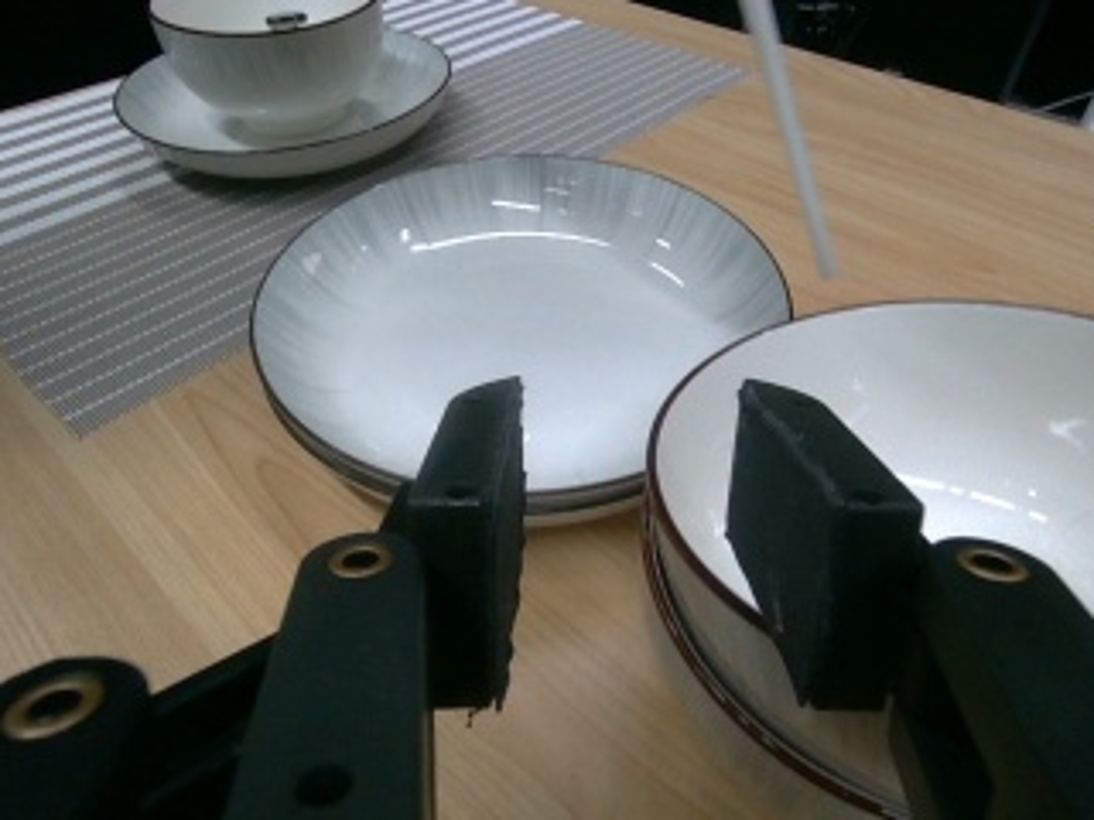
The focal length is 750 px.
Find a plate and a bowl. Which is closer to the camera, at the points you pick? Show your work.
Plate: at (555, 271), depth ≈ 30.4 cm
Bowl: at (271, 59), depth ≈ 34.8 cm
Compare the depths: 30.4 < 34.8
Closer to the camera: plate
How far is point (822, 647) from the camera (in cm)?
7.6
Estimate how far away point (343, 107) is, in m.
0.403
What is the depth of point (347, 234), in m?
0.287
